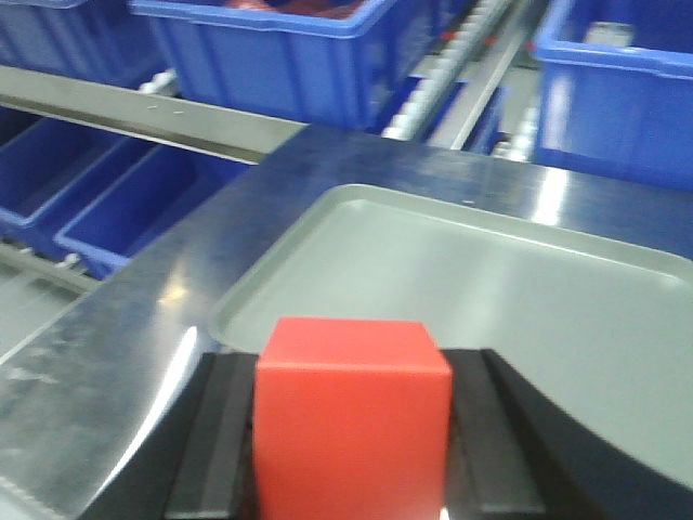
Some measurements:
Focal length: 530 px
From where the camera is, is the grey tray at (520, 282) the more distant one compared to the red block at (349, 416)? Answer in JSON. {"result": true}
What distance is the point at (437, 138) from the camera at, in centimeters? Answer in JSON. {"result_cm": 80.9}
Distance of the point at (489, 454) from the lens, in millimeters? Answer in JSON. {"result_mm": 78}
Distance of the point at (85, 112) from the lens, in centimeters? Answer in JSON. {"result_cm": 105.0}
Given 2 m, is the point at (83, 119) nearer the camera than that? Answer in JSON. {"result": true}
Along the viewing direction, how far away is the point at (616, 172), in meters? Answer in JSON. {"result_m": 0.581}
